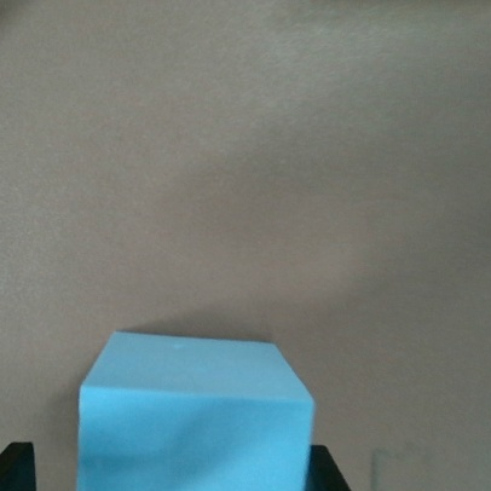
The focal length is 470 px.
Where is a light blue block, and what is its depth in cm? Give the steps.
Pixel: (195, 438)
Edge pixels: (78, 455), (306, 465)
Size in pixels = sqrt((306 - 78)^2 + (465 - 455)^2) = 228 px
Actual size: about 5.8 cm
Depth = focal length * actual size / size in pixels = 470 * 5.8 / 228 = 12.0 cm
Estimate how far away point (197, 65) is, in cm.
16.1
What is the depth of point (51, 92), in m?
0.161
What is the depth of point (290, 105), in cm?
16.4
